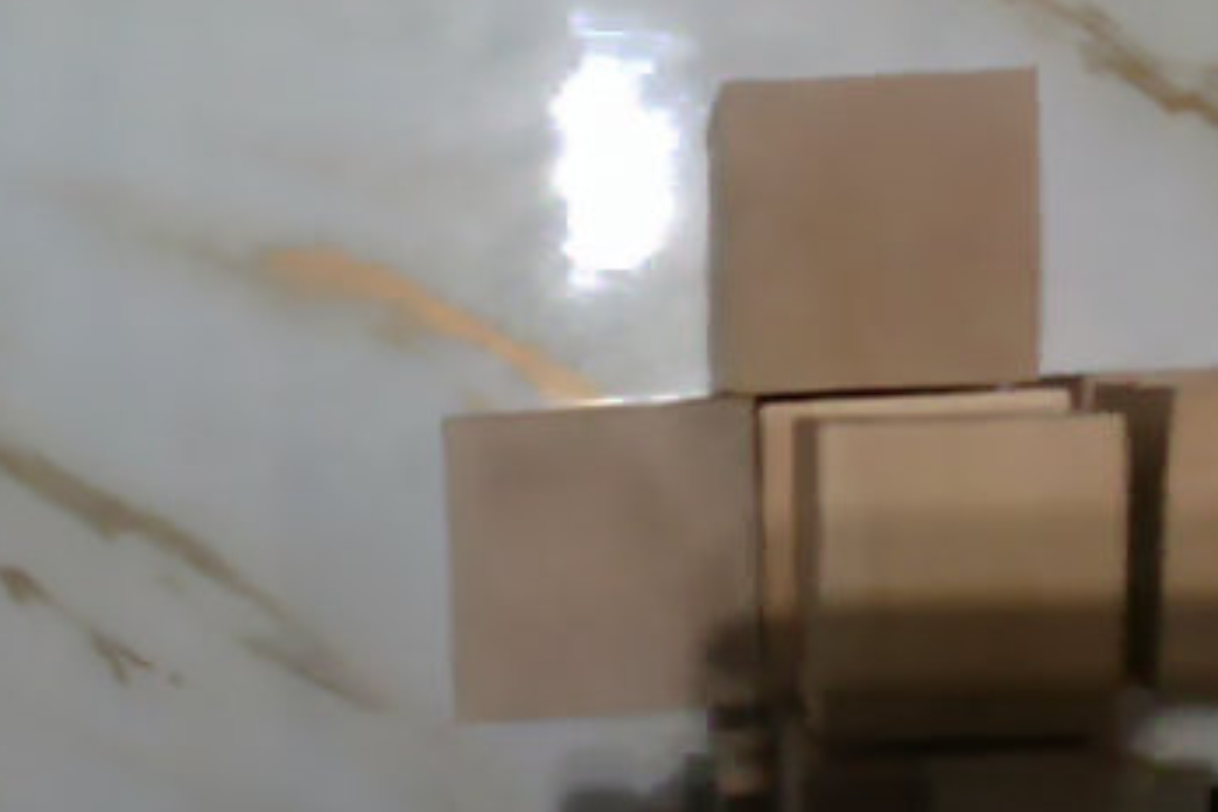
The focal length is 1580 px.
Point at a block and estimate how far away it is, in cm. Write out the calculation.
Location: (880, 166)
Opposite edges: (713, 235), (1039, 230)
Span in the image = √((1039 − 713)² + (235 − 230)²) = 326 px
Actual span ≈ 6.0 cm
Distance from the camera = focal length × actual span / span in the image = 1580 × 6.0 / 326 = 29.1 cm
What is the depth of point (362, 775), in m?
0.357
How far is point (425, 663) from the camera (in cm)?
35.6
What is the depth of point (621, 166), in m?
0.350
